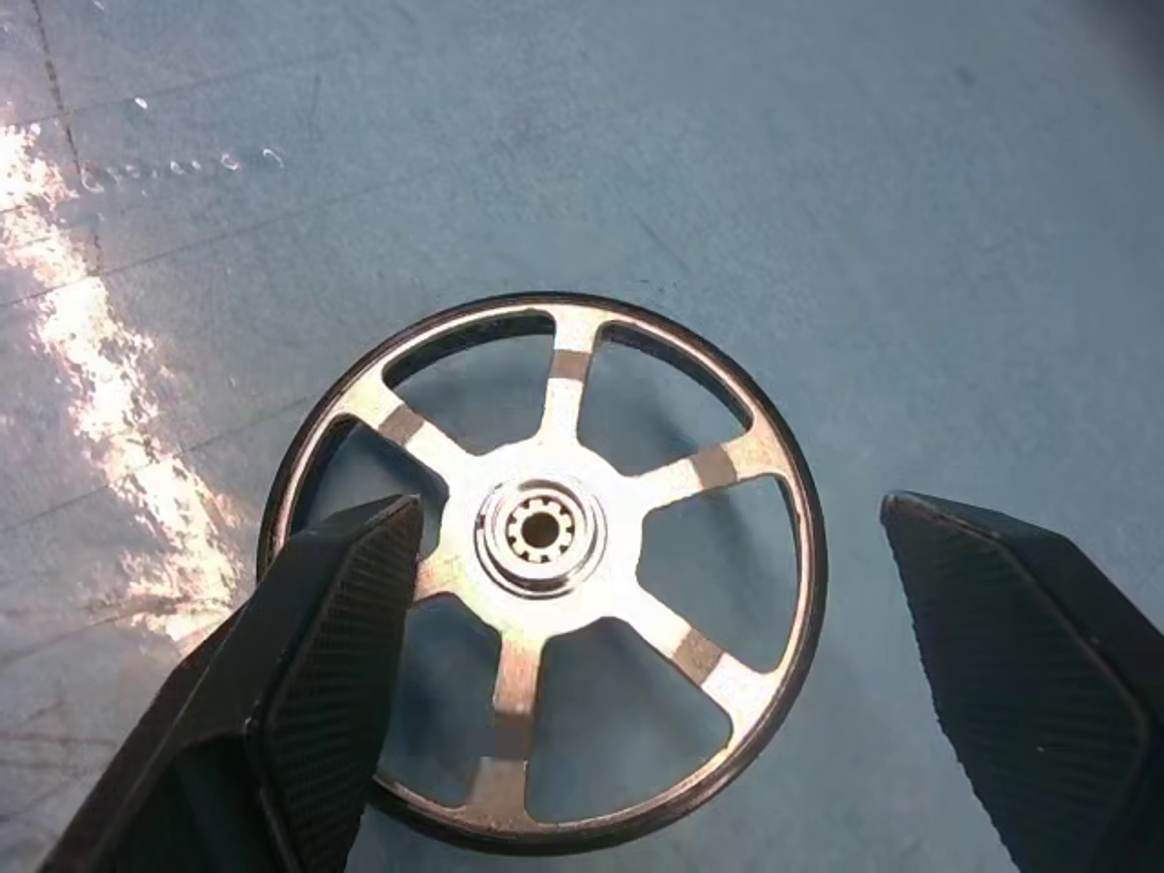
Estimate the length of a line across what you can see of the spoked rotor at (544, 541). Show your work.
Real size ≈ 8.1 cm
Opposite edges: (431, 317), (681, 814)
Apparent size = √((681 − 431)² + (814 − 317)²) = 556 px
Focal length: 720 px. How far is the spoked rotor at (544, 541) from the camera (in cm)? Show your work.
Distance from the camera = focal length × real size ÷ apparent size = 720 × 8.1 ÷ 556 = 10.5 cm
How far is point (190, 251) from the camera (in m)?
0.136
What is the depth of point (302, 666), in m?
0.064
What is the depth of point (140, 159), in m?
0.139
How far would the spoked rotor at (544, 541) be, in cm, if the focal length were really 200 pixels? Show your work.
Distance from the camera = focal length × real size ÷ apparent size = 200 × 8.1 ÷ 556 = 2.9 cm
